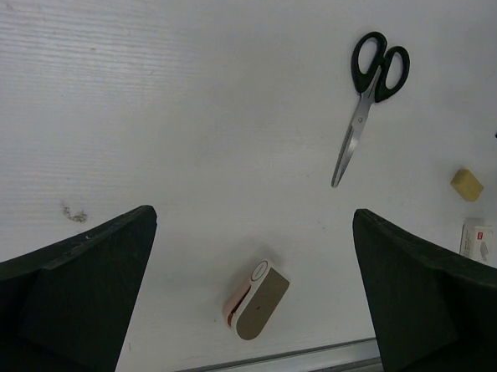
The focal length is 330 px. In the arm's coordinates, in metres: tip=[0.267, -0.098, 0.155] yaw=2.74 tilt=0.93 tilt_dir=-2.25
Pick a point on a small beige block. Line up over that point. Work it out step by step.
Small beige block: pixel (467, 186)
Spot straight below the gripper: (202, 194)
Error right in the picture ≈ 0.290 m
Error up in the picture ≈ 0.007 m
Picture right, in the arm's axes = (cos(yaw), sin(yaw)) = (cos(2.74), sin(2.74)) = (-0.920, 0.391)
Picture up, in the arm's axes = (-sin(yaw), cos(yaw)) = (-0.391, -0.920)
Move = error right × picture right + error up × picture up = 0.290 × (-0.920, 0.391) + 0.007 × (-0.391, -0.920) = (-0.270, 0.107) m
Goal = tip + move = (0.267, -0.098) + (-0.270, 0.107) = (-0.003, 0.009) m
Length of the move = √((-0.270)² + 0.107²) = 0.290 m
Lined up before the move (within 0.02 m)? 0.290 ≥ 0.02, so no
